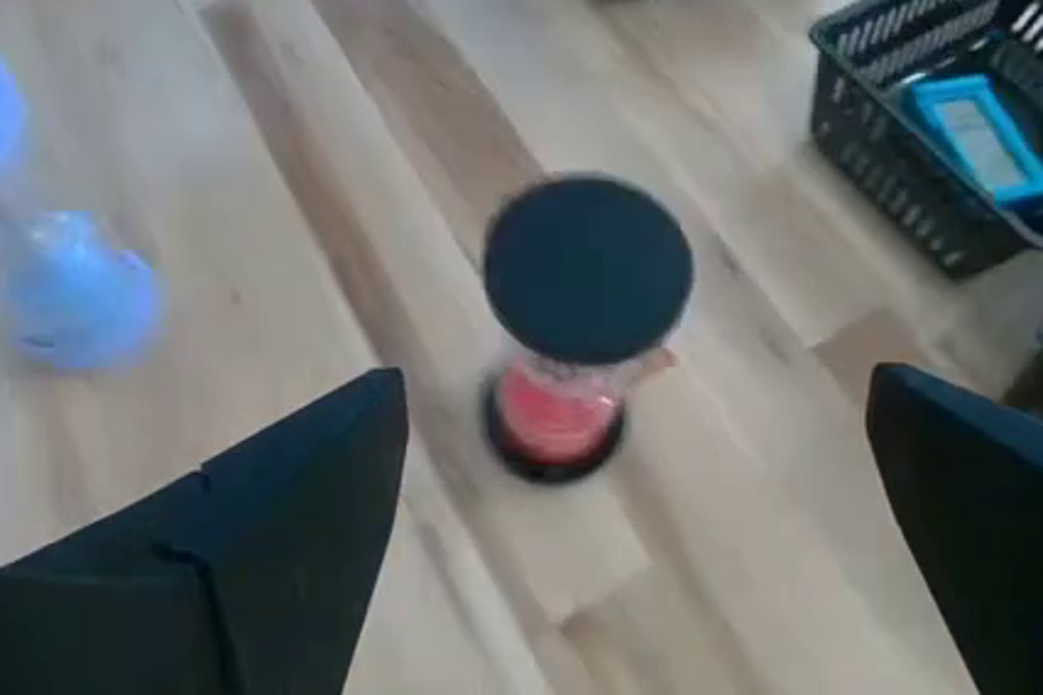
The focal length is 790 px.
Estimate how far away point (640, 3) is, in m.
0.363
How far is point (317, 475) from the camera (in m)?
0.075
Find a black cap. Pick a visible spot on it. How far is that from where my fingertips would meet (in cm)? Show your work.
Where the fingertips would meet: at (657, 392), depth ≈ 10.9 cm
Black cap: at (588, 263), depth ≈ 17.2 cm
Forward = object depth − fingertip depth = 17.2 − 10.9 = 6.3 cm
Right of the fingertips ≈ -0.9 cm
Down from the fingertips ≈ -1.7 cm
Total distance = √(forward² + right² + down²) = √(6.3² + (-0.9)² + (-1.7)²) = 6.6 cm
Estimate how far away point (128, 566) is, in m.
0.056
